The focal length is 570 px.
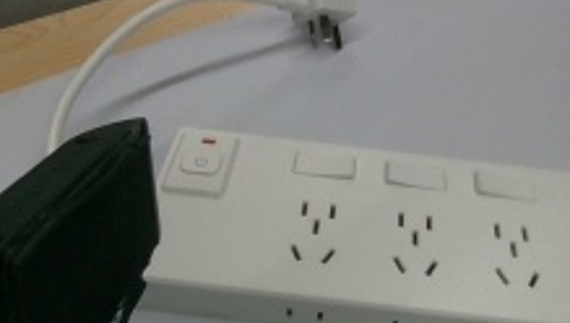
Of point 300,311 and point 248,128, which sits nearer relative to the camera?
point 300,311

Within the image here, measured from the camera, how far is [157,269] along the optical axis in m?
0.240

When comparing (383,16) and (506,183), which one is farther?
(383,16)

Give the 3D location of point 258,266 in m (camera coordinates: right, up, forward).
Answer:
(-0.010, -0.043, 0.240)

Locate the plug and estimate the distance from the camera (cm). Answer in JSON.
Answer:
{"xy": [329, 11], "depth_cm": 35.5}

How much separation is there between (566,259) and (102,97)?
0.263 m

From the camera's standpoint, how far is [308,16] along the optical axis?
0.363 metres

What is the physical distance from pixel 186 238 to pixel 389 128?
13.9 centimetres

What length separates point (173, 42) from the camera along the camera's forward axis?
0.377 m

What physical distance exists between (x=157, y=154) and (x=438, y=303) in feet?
0.544

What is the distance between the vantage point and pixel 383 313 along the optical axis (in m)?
0.232

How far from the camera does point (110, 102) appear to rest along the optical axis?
340 mm

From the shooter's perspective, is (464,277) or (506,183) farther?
(506,183)

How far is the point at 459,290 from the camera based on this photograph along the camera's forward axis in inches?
9.16

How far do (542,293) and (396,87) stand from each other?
163 mm

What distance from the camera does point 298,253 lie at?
0.800 ft

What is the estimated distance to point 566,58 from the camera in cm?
37.5

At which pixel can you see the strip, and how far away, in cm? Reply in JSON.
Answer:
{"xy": [394, 246], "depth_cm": 24.6}

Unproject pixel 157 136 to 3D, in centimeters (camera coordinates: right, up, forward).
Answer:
(-6.9, 1.4, 32.3)
